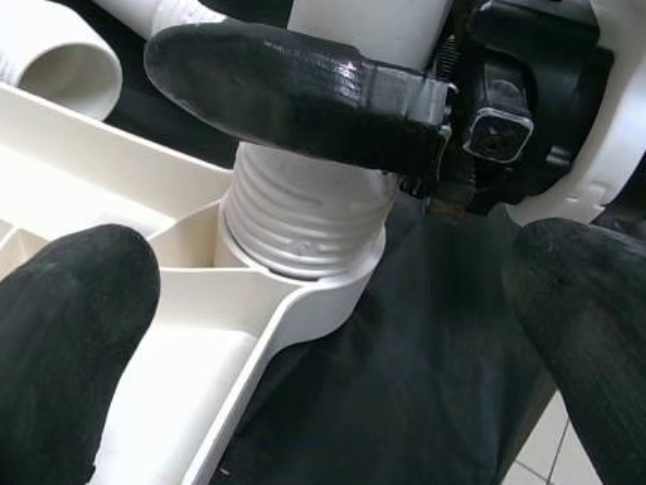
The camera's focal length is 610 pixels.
Tell me the distance from the camera to point (45, 226).
A: 19 cm
B: 32 cm
A
Compared with point (231, 264), is point (47, 409) closer to the camera?
A: No
B: Yes
B
distance camera point (601, 65)
A: 54 cm
B: 26 cm
C: 13 cm
C
